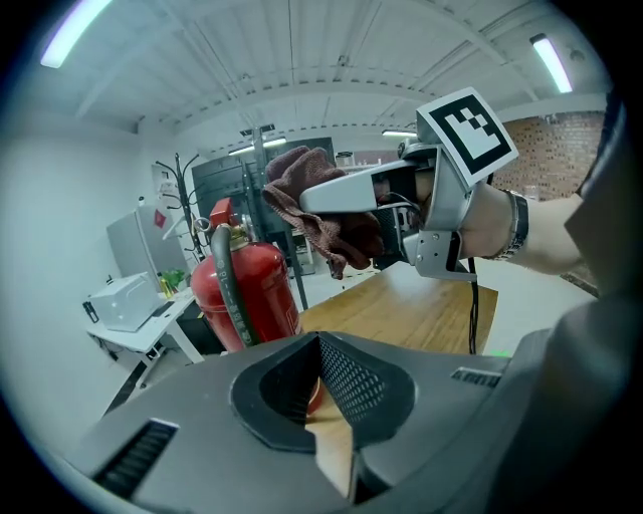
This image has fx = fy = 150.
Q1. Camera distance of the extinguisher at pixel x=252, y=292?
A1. Somewhere near 147 mm.

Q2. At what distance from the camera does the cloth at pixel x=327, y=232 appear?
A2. Roughly 131 mm.

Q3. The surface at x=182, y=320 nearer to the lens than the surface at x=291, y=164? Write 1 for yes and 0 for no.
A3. 0

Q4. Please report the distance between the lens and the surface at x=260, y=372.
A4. The surface at x=260, y=372 sits about 57 mm away.

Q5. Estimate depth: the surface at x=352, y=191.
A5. I'd estimate 113 mm.

